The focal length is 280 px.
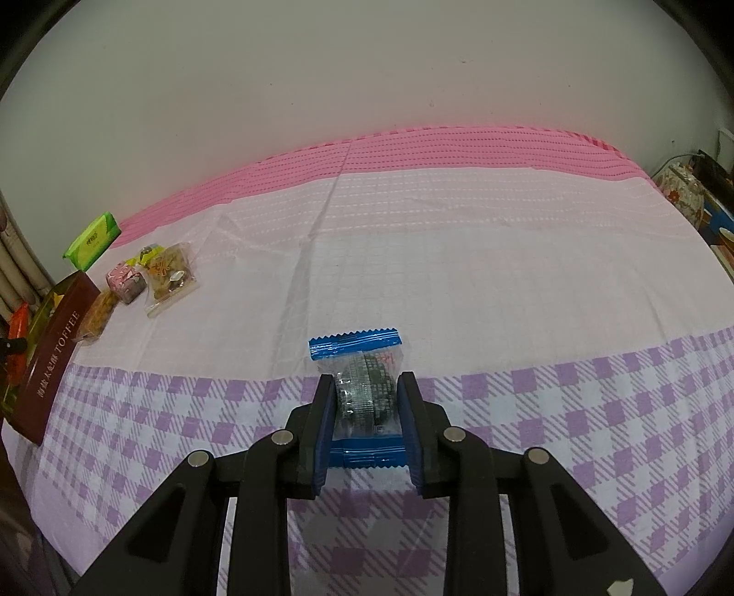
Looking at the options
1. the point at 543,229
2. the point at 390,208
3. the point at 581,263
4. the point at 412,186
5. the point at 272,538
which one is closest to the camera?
the point at 272,538

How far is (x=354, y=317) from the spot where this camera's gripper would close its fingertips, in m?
0.044

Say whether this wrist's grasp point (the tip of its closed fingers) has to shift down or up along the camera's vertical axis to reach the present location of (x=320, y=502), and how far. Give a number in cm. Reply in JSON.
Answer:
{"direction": "down", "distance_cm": 4.1}

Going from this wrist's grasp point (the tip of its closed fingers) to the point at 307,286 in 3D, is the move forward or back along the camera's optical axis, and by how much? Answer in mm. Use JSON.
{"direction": "forward", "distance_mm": 52}

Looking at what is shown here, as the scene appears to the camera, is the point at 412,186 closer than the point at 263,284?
No

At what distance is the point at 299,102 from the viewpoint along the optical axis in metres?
0.342

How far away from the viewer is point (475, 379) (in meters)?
0.121

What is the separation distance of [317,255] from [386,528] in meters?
0.177

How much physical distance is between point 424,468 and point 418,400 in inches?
1.16

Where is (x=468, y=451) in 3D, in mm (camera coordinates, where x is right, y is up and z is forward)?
(29, -39, 68)

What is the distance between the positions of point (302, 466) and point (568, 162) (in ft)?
1.421

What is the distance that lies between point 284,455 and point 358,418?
0.039 metres

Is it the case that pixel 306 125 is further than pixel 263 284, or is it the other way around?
pixel 306 125

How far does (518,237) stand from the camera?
18.2 centimetres

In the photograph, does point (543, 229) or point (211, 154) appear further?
point (211, 154)

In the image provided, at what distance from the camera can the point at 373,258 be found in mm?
188

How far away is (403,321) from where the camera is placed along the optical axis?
150mm

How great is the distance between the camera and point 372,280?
6.89 inches

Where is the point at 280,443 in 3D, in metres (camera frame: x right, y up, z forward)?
(-0.025, -0.039, 0.074)

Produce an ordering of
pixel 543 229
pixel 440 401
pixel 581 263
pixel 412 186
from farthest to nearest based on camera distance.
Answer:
1. pixel 412 186
2. pixel 543 229
3. pixel 581 263
4. pixel 440 401

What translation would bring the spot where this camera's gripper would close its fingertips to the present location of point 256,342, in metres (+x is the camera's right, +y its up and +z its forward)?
(-0.065, 0.018, 0.028)

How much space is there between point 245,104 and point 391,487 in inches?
20.07

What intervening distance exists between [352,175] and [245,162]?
256 mm

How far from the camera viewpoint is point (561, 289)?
14.5 centimetres

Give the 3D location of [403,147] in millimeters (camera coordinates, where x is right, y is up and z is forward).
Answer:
(51, 214, 325)

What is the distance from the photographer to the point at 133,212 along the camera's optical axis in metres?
0.460

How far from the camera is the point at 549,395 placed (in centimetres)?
10.7
